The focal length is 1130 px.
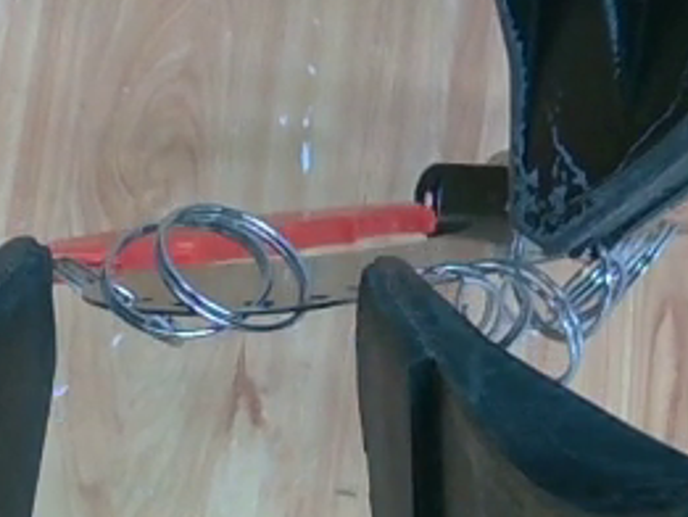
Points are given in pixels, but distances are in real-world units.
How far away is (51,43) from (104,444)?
11.6 centimetres

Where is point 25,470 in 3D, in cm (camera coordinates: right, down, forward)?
(-3.8, 2.5, 13.4)

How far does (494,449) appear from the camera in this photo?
8.2 cm

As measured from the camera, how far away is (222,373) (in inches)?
13.51

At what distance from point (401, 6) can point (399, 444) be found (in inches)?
10.54

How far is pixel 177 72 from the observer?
0.328 metres

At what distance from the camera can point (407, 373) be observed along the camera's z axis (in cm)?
10.2

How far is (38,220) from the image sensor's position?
314mm

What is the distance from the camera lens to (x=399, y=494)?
110 mm

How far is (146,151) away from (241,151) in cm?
2.9

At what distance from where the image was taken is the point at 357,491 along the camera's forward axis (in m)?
0.367

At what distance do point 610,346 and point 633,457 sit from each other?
33.0cm

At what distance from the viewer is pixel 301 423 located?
35.6cm

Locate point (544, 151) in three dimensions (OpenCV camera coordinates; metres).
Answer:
(0.029, -0.016, 0.170)

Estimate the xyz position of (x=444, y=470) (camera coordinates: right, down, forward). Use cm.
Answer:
(0.7, 1.6, 8.8)

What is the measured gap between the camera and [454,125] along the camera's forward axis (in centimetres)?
36.9
